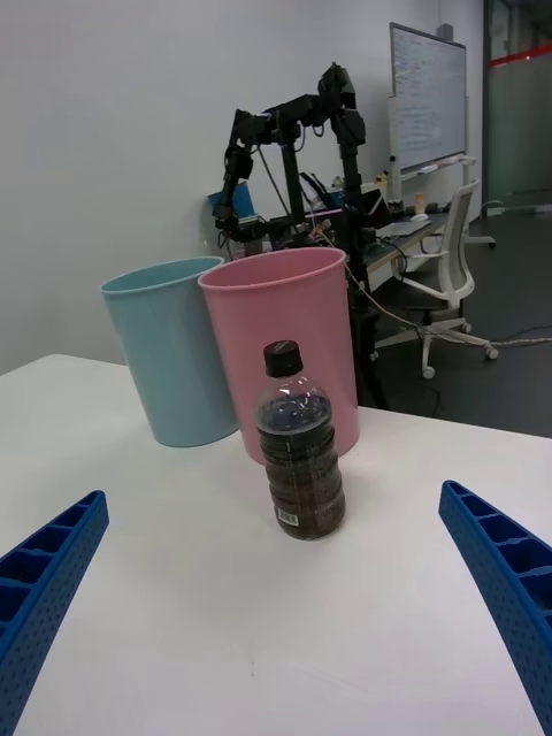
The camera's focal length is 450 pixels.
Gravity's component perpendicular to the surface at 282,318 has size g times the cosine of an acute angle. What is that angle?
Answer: 90 degrees
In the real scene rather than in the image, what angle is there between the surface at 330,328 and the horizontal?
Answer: 90 degrees
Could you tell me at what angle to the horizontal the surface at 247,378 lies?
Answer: 88 degrees
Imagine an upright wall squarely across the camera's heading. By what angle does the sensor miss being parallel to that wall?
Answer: 24 degrees
